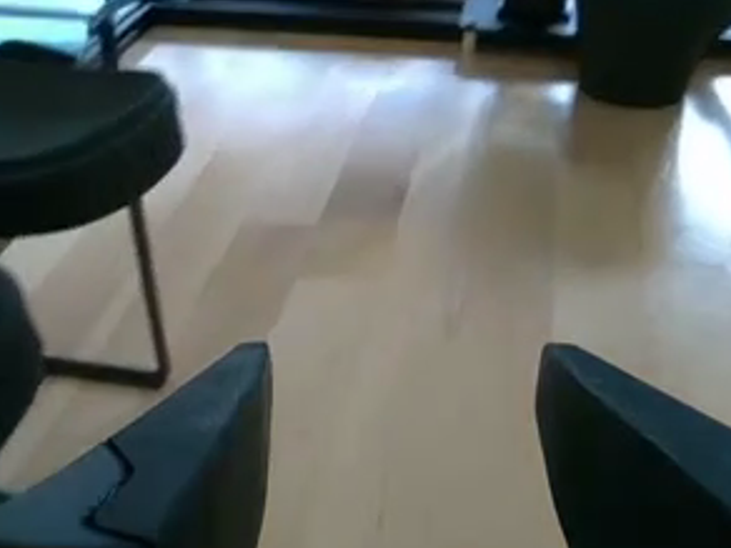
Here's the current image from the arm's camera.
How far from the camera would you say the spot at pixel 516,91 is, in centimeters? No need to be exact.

65 centimeters

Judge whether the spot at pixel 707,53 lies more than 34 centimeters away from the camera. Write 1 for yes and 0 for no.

1

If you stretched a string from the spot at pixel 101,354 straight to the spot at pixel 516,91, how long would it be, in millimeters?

403 millimeters

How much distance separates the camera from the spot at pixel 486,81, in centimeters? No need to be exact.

67 centimeters

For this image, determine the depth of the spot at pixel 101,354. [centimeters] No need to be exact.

41 centimeters

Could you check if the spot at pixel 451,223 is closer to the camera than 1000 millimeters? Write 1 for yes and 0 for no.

1

